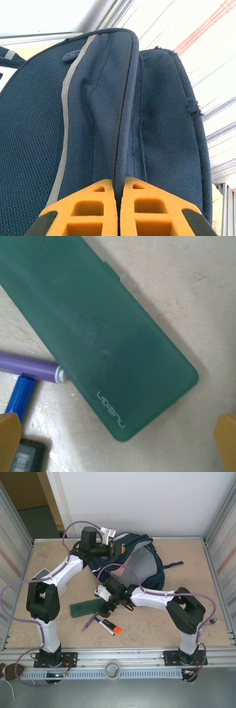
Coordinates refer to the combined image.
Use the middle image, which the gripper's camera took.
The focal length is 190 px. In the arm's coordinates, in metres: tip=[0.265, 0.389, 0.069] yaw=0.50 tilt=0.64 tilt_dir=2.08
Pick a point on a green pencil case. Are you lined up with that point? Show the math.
Green pencil case: pixel (87, 329)
Where the gripper would land, going straight down: (117, 414)
Gap right in the picture ≈ -0.021 m
Gap up in the picture ≈ 0.056 m
Picture right, in the arm's axes = (cos(yaw), sin(yaw)) = (cos(0.50), sin(0.50)) = (0.878, 0.479)
Picture up, in the arm's axes = (-sin(yaw), cos(yaw)) = (-0.479, 0.878)
Move = gap right × picture right + gap up × picture up = -0.021 × (0.878, 0.479) + 0.056 × (-0.479, 0.878) = (-0.045, 0.039) m
Goal = tip + move = (0.265, 0.389) + (-0.045, 0.039) = (0.220, 0.428) m
Distance to move = √((-0.045)² + 0.039²) = 0.060 m
Lined up (within 0.02 m)? 0.060 ≥ 0.02, so no
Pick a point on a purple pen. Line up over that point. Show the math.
Purple pen: pixel (4, 361)
Where the gripper would land, going straight down: (117, 414)
Gap right in the picture ≈ -0.086 m
Gap up in the picture ≈ 0.035 m
Picture right, in the arm's axes = (cos(yaw), sin(yaw)) = (cos(0.50), sin(0.50)) = (0.878, 0.479)
Picture up, in the arm's axes = (-sin(yaw), cos(yaw)) = (-0.479, 0.878)
Move = gap right × picture right + gap up × picture up = -0.086 × (0.878, 0.479) + 0.035 × (-0.479, 0.878) = (-0.092, -0.010) m
Goal = tip + move = (0.265, 0.389) + (-0.092, -0.010) = (0.173, 0.379) m
Distance to move = √((-0.092)² + (-0.010)²) = 0.093 m
Lined up before the move (within 0.02 m)? 0.093 ≥ 0.02, so no
